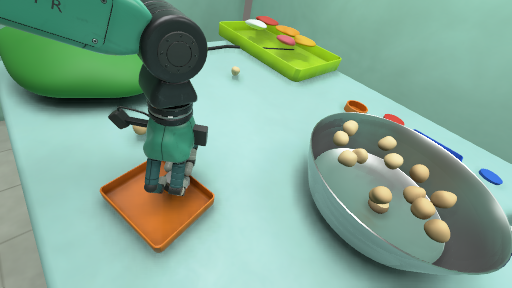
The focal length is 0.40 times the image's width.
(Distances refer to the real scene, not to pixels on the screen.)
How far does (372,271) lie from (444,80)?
1.304 metres

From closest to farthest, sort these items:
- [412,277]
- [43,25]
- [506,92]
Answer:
1. [43,25]
2. [412,277]
3. [506,92]

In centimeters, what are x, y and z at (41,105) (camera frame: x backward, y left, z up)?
(-52.3, 52.4, 9.4)

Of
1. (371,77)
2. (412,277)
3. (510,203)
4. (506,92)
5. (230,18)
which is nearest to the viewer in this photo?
(412,277)

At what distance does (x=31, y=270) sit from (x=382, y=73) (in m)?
2.064

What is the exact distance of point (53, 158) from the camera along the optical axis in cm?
42.7

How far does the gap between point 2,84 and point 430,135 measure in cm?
132.9

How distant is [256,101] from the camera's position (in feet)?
2.393

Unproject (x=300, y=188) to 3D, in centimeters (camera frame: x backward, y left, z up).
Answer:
(-49.5, -10.3, -10.3)

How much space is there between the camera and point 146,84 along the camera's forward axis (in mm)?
257

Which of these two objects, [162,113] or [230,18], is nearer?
[162,113]

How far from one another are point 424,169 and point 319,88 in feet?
1.866

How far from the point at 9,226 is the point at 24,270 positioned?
24.3cm

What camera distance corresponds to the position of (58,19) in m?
0.161

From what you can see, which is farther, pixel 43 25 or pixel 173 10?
pixel 173 10

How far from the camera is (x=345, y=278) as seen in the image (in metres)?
0.371

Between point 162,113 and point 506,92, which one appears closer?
point 162,113

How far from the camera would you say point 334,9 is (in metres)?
1.474

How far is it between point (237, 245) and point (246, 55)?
86.4 cm

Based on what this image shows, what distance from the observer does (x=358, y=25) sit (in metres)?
1.404

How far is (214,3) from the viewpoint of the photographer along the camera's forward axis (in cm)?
182.6

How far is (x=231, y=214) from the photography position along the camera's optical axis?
41.5 cm

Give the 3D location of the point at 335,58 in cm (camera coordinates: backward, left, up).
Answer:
(-108.8, -40.4, 43.5)
